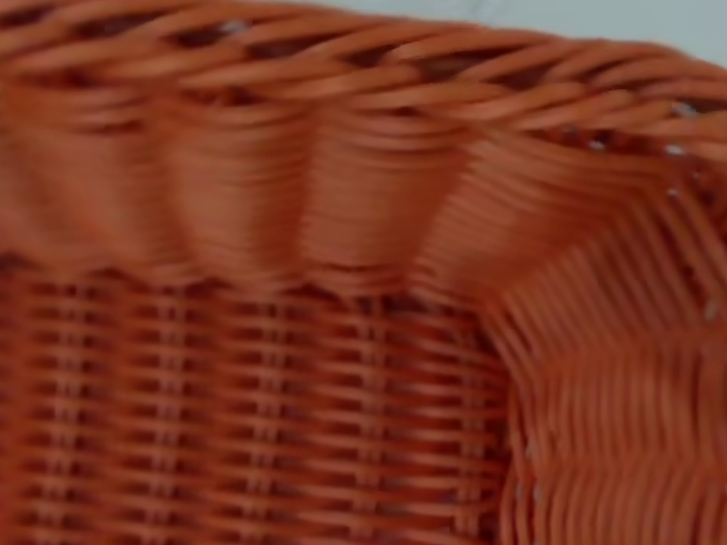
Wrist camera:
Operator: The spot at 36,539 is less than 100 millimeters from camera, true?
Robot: No
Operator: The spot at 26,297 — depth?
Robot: Roughly 219 millimeters
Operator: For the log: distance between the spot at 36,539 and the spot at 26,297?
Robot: Roughly 55 millimeters
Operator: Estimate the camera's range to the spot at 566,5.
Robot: Roughly 233 millimeters
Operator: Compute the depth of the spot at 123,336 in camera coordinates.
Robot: Roughly 220 millimeters
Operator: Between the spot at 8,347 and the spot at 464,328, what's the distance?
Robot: Roughly 105 millimeters
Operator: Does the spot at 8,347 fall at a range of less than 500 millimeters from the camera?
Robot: Yes
